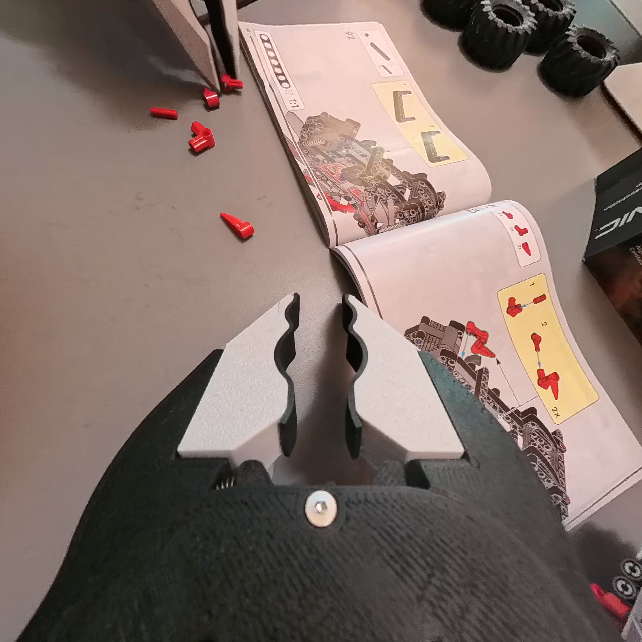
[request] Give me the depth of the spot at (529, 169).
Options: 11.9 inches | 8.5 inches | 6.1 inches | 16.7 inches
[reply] 8.5 inches
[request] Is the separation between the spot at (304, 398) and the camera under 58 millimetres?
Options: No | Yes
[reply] No
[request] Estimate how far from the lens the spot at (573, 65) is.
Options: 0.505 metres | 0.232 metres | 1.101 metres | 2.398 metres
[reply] 0.232 metres
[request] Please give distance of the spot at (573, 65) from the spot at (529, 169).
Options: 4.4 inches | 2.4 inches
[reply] 4.4 inches
